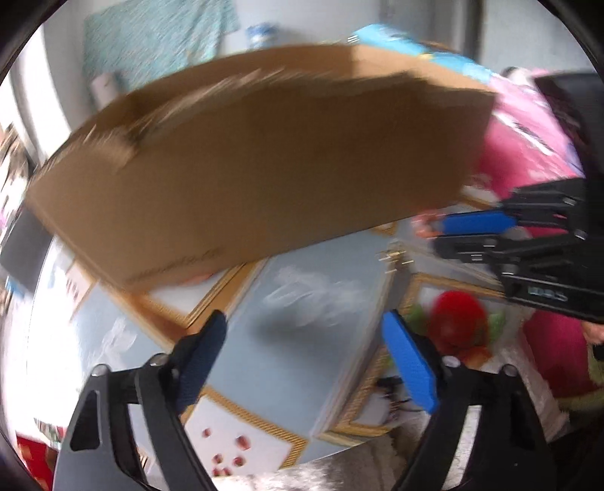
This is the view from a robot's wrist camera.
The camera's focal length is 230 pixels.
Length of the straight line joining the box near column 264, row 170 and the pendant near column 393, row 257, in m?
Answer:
0.107
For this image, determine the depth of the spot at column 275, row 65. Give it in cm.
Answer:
20.6
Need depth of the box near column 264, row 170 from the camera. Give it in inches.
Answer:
3.6
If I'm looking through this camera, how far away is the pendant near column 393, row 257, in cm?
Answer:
15.3
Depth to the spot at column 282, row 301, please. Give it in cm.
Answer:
14.0
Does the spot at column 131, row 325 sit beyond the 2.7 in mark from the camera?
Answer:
yes
